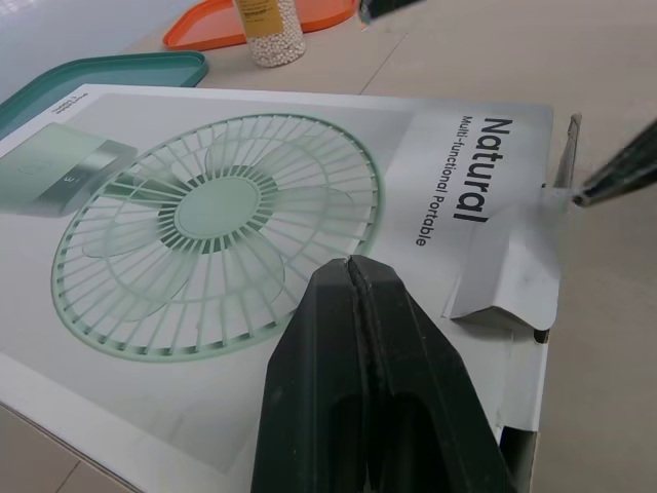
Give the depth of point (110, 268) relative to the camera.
Around 12.6 centimetres.
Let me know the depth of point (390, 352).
Roughly 6.6 centimetres.
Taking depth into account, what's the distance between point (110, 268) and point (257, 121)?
Estimated: 8.1 centimetres.
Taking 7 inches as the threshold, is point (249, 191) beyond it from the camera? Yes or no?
no
